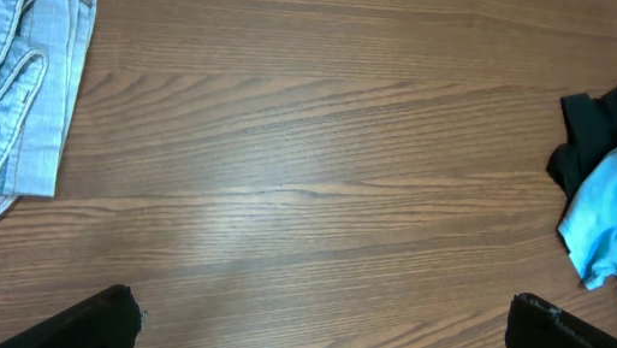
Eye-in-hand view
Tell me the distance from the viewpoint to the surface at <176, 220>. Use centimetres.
38.3 cm.

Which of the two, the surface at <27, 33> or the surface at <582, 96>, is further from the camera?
The surface at <582, 96>.

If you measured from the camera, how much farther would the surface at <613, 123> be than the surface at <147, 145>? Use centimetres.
16.0 cm.

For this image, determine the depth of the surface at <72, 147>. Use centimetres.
36.7 cm.

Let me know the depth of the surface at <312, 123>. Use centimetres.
43.5 cm.

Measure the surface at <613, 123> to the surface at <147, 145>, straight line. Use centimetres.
62.4 cm.

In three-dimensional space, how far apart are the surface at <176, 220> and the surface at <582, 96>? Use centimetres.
56.8 cm.

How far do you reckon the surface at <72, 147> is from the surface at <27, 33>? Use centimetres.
10.1 cm.

